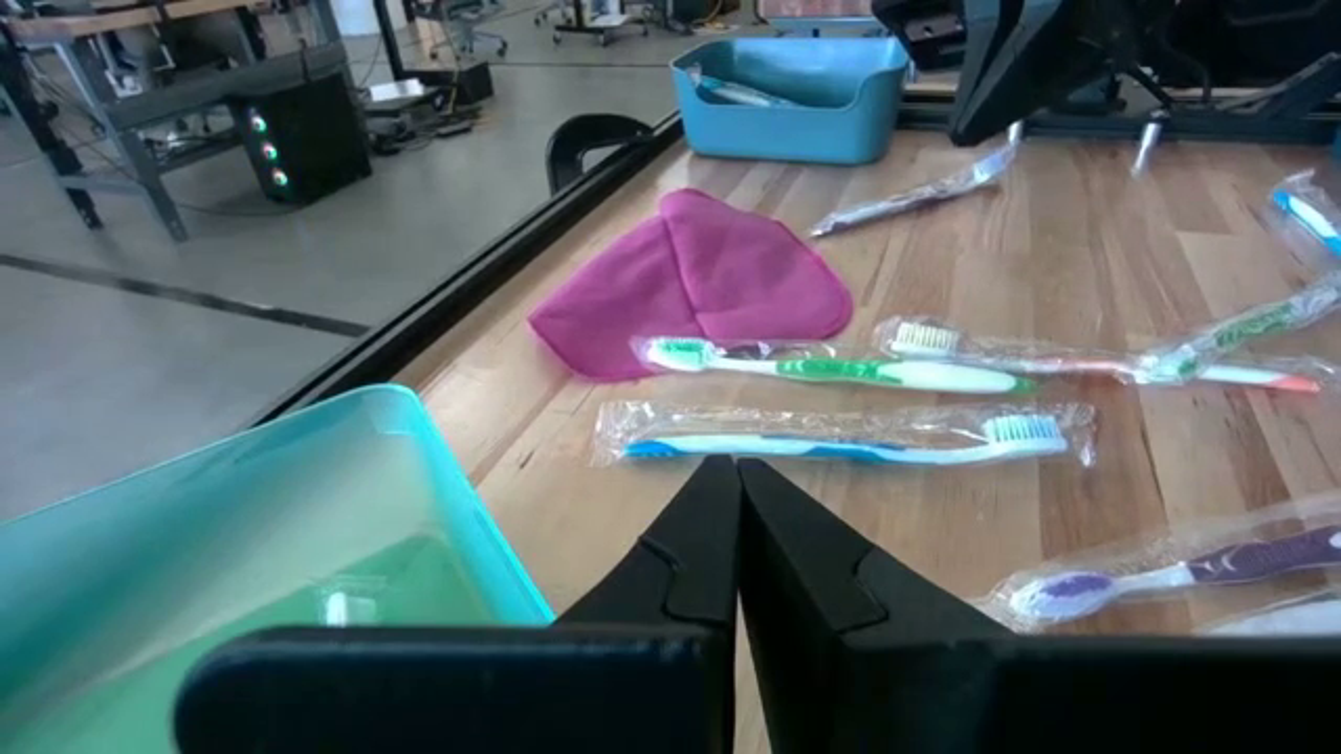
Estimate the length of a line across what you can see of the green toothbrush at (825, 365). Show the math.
Physical span ≈ 19.1 cm
Opposite edges: (641, 350), (1032, 382)
Span in the image = √((1032 − 641)² + (382 − 350)²) = 392 px
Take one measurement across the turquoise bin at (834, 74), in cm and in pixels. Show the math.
Physical span ≈ 18.9 cm
Opposite edges: (679, 100), (899, 100)
Span in the image = 899 − 679 = 220 px
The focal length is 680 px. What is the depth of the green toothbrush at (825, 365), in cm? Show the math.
Distance from the camera = focal length × physical span ÷ span in the image = 680 × 19.1 ÷ 392 = 33.1 cm
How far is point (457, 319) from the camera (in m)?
0.417
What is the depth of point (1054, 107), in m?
0.619
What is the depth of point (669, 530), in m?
0.079
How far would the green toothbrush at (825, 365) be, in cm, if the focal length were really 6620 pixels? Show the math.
Distance from the camera = focal length × physical span ÷ span in the image = 6620 × 19.1 ÷ 392 = 322.6 cm
